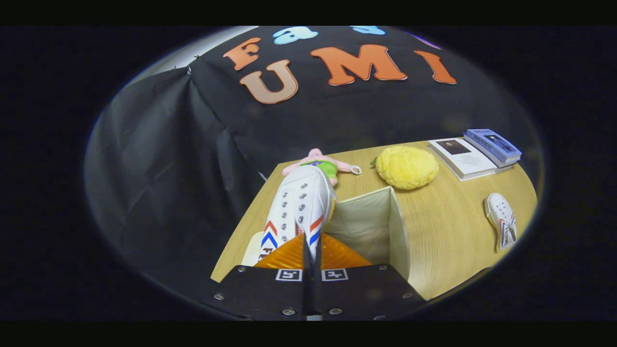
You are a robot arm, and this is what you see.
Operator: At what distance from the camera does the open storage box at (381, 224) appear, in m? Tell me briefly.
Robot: Approximately 0.266 m.
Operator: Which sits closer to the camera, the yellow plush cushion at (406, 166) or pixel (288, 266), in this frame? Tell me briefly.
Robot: Closer: pixel (288, 266)
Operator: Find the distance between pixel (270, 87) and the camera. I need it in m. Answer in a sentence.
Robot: It's roughly 0.611 m from the lens.
